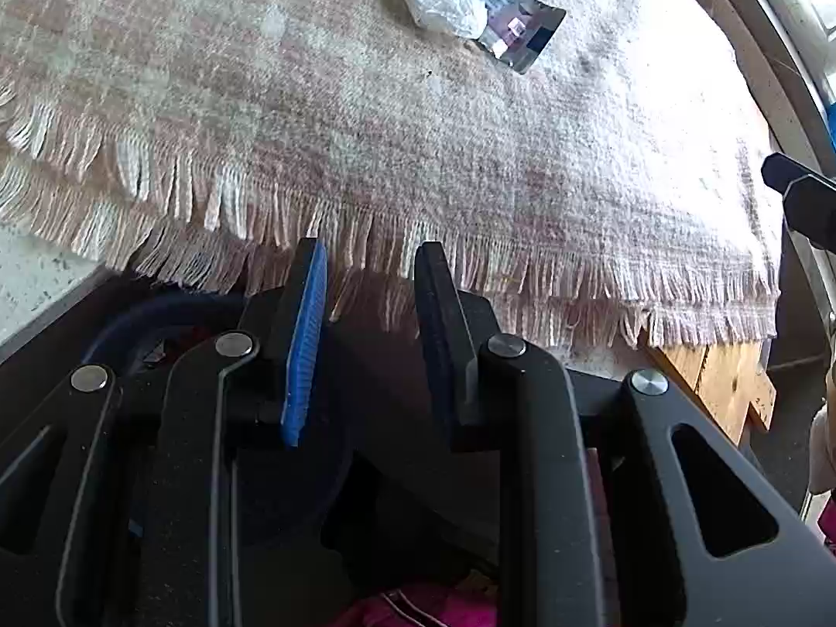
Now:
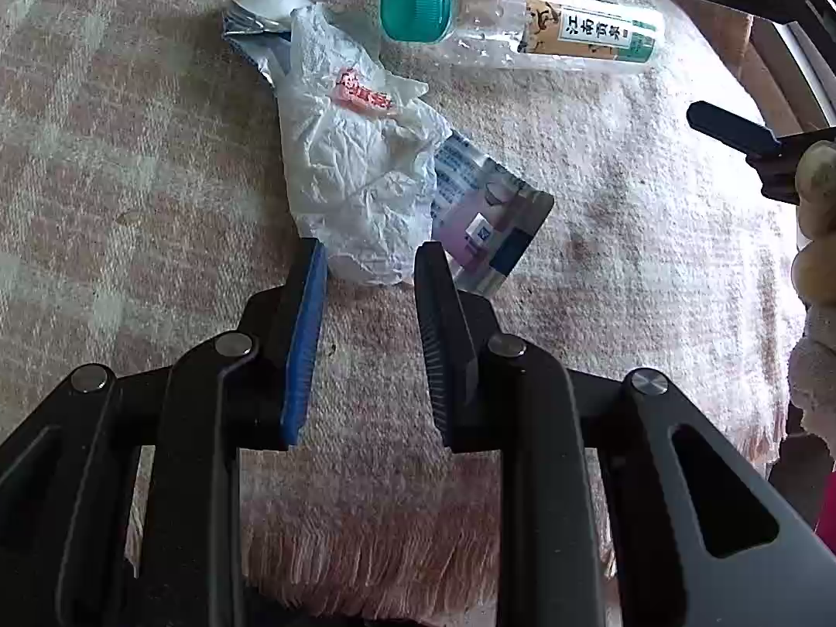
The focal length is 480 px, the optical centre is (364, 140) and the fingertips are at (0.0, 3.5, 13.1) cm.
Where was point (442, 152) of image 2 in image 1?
out of view
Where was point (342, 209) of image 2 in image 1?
out of view
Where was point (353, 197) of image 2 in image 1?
out of view
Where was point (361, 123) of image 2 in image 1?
out of view
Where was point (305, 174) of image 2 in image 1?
out of view
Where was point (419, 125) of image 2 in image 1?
out of view
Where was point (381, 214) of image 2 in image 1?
out of view
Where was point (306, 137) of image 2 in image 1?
out of view
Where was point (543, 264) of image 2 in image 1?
[561, 67]
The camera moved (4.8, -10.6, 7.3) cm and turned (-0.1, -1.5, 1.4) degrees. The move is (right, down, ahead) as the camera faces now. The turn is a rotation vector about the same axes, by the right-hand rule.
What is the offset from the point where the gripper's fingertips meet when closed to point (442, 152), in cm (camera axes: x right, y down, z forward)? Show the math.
Match in image 1: out of view, so can't triangulate
Depth by eye ~ 20.1 cm
Right of the camera = (x - centre x) * depth / focal length = (442 - 364) * 20.1 / 480 = 3.3 cm
Down from the camera = (y - centre y) * depth / focal length = (152 - 140) * 20.1 / 480 = 0.5 cm
From the fingertips = (right, down, depth) - fingertips = (3.3, 0.5, 20.1) - (0.0, 3.5, 13.1) = (3.3, -3.0, 7.0) cm
Would the fingertips close on that exact spot? no
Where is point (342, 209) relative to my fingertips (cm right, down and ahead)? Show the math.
Match in image 1: out of view, so can't triangulate
Depth by eye ~ 16.6 cm
Right of the camera = (x - centre x) * depth / focal length = (342 - 364) * 16.6 / 480 = -0.8 cm
Down from the camera = (y - centre y) * depth / focal length = (209 - 140) * 16.6 / 480 = 2.4 cm
From the fingertips = (right, down, depth) - fingertips = (-0.8, 2.4, 16.6) - (0.0, 3.5, 13.1) = (-0.8, -1.1, 3.5) cm
Would the fingertips close on that exact spot? no
